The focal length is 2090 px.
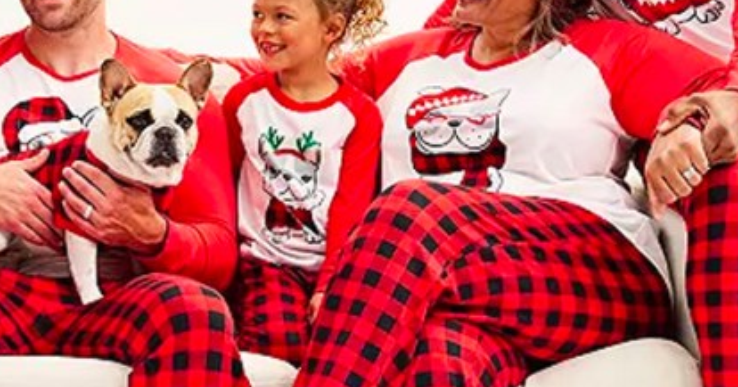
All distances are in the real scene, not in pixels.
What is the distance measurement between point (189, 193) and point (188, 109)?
0.17 meters

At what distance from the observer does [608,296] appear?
9.14 feet

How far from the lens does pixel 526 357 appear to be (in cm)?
277

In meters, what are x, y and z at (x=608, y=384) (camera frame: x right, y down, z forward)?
(0.31, 0.25, 2.74)

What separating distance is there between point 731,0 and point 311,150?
623mm

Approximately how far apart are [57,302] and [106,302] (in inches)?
3.2

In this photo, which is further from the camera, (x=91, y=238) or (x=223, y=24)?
(x=223, y=24)

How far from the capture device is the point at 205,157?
2.98 m

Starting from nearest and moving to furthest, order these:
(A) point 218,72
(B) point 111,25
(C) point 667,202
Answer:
1. (C) point 667,202
2. (A) point 218,72
3. (B) point 111,25

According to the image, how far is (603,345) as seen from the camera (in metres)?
2.80

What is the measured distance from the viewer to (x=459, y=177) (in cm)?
288

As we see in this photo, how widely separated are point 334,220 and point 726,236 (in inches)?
22.3

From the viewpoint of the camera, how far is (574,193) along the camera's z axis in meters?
2.87

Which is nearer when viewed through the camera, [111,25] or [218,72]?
[218,72]

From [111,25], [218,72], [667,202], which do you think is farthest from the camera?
[111,25]

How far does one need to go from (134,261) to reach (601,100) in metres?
0.69

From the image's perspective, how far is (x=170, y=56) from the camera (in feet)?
10.4

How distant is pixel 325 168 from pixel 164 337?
1.46 ft

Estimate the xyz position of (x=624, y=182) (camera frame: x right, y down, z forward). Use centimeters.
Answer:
(36, -2, 298)

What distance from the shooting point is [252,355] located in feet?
9.17

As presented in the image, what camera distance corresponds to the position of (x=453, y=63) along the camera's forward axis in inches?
117

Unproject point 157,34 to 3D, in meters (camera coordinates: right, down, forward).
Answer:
(-0.45, -0.34, 4.41)

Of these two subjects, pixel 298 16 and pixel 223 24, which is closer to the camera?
pixel 298 16
